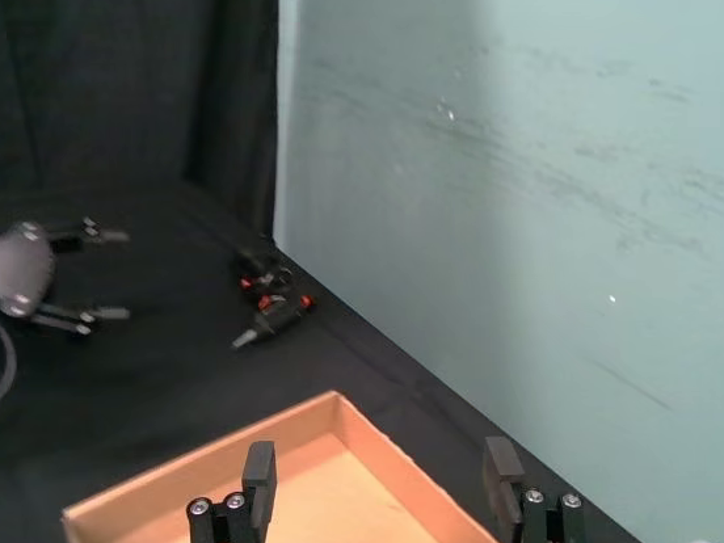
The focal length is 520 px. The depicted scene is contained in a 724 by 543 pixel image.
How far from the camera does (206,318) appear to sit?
529 mm

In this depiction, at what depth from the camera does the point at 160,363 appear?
18.03 inches

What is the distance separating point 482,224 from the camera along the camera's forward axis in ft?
2.52

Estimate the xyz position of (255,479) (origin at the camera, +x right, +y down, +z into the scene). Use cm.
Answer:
(-3.0, 5.8, 14.1)

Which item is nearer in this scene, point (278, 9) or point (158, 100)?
point (158, 100)

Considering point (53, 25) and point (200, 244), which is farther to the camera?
point (53, 25)

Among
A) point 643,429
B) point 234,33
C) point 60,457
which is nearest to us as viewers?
point 60,457

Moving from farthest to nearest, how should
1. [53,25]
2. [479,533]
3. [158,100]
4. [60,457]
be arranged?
[158,100]
[53,25]
[60,457]
[479,533]

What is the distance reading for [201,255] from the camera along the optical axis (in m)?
0.64

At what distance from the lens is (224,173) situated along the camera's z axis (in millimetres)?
1028

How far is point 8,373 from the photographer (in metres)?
0.35

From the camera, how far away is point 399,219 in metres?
0.90

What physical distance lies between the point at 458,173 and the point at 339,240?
340mm

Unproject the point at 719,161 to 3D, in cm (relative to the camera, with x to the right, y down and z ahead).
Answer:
(35.9, -11.0, 53.0)

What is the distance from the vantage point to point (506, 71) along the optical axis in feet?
2.27

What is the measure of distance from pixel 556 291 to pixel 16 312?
61.0 centimetres

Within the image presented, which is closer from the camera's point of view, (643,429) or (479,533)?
(479,533)

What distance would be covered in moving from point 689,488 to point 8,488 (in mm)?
691

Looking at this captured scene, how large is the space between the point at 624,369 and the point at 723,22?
38.6 cm

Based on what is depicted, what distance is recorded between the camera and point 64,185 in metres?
0.79

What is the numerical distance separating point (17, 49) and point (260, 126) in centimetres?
42.7

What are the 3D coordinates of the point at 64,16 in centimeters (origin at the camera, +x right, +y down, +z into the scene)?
(-43.0, -37.0, 72.6)

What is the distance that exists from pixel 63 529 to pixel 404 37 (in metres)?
0.78
